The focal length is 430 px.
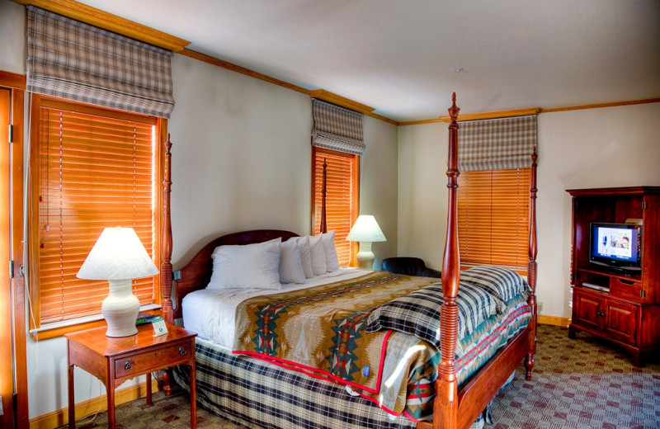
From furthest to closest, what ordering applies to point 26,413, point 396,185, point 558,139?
1. point 396,185
2. point 558,139
3. point 26,413

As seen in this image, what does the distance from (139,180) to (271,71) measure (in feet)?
5.27

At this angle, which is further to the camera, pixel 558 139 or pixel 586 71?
pixel 558 139

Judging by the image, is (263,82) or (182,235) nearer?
(182,235)

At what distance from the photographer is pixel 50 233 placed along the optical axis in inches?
109

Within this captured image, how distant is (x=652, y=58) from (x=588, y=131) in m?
1.74

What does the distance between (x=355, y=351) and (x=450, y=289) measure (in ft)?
2.05

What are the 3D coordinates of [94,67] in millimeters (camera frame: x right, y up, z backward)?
(-1596, 998, -2891)

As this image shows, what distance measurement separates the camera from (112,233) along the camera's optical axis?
2592 mm

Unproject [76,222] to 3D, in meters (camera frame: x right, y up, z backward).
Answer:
(-1.71, -0.05, -2.88)

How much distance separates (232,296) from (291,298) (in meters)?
0.44

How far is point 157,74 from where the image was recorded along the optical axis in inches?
128

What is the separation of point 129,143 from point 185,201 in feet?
1.98

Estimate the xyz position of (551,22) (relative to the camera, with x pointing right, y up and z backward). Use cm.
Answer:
(148, 129, -286)

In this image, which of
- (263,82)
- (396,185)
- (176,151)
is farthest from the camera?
(396,185)

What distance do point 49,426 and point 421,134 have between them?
5334 millimetres

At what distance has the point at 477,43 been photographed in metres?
3.26

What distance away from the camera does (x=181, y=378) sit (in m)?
3.17

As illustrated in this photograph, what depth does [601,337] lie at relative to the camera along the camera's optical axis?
14.4 ft

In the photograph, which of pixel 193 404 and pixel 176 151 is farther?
pixel 176 151

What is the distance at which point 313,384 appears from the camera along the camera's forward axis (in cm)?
246

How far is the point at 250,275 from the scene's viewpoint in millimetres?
3369

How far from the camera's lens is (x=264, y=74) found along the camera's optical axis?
4121 millimetres
